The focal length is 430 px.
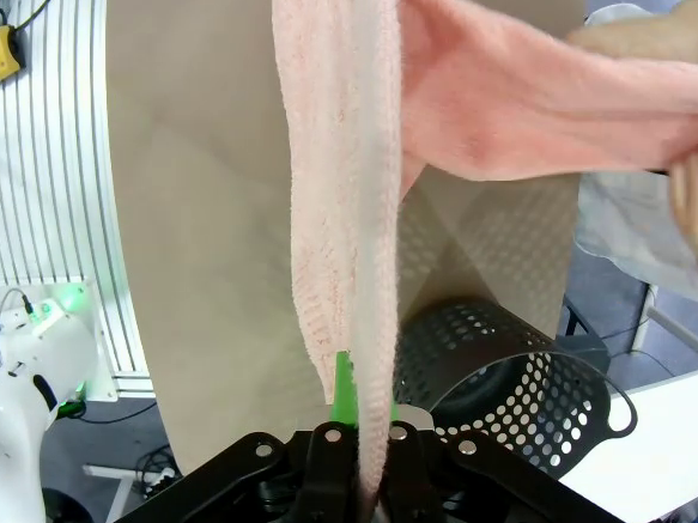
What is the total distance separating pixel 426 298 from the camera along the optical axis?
21.77 inches

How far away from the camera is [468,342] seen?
420mm

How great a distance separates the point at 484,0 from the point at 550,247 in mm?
333

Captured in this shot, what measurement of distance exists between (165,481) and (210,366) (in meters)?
1.508

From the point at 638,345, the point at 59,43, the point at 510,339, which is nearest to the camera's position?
the point at 510,339

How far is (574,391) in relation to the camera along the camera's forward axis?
457mm

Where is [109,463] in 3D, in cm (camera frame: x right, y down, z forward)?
(-117.4, 98.6, 173.4)

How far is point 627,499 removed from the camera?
0.817 metres

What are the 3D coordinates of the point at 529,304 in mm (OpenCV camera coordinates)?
(255, 60, 575)

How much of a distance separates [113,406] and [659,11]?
289.0cm

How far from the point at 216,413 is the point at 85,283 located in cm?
31.3

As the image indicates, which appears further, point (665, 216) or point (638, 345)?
point (638, 345)

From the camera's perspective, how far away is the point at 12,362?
1.622ft

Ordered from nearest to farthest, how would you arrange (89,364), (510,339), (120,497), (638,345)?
(510,339)
(89,364)
(120,497)
(638,345)

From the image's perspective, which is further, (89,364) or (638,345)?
(638,345)

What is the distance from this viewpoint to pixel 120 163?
0.455 meters

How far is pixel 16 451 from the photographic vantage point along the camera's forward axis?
40.3 cm

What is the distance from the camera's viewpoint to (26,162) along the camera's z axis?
21.92 inches

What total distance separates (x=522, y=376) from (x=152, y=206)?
542mm

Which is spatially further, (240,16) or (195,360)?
(195,360)

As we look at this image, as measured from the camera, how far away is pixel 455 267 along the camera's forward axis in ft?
1.782

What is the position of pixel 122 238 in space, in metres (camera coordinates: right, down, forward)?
(-0.278, -0.029, 0.484)

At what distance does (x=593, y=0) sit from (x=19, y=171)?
5.920 feet
